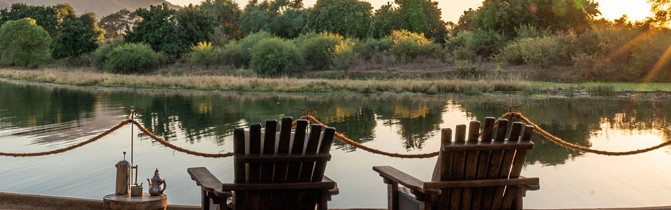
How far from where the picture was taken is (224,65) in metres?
55.1

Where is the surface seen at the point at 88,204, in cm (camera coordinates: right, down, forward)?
(-266, 107, 731)

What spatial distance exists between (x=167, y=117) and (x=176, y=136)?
239 inches

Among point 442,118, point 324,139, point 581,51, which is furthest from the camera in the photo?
point 581,51

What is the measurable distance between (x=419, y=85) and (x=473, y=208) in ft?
102

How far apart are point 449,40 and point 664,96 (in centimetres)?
2574

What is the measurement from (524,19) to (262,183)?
51.9 m

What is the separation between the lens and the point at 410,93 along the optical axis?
34711mm

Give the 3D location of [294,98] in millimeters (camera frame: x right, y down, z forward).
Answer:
(-1988, -330, 33406)

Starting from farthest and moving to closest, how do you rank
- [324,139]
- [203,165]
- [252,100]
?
[252,100], [203,165], [324,139]

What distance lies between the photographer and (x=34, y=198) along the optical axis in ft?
24.8

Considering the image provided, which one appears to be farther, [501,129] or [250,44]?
[250,44]

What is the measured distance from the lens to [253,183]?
449cm

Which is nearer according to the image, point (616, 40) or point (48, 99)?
point (48, 99)

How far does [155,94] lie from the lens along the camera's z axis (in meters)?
36.6

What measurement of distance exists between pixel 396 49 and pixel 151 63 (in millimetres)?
21360

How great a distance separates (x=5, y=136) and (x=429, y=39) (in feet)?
169

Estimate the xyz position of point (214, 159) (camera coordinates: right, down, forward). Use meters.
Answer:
(-2.41, 1.09, 13.76)

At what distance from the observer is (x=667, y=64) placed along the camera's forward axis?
136 feet

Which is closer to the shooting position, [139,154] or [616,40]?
[139,154]

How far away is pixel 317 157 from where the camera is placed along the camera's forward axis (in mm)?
4511

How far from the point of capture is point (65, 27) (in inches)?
2751

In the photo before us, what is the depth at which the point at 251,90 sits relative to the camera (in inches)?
1528
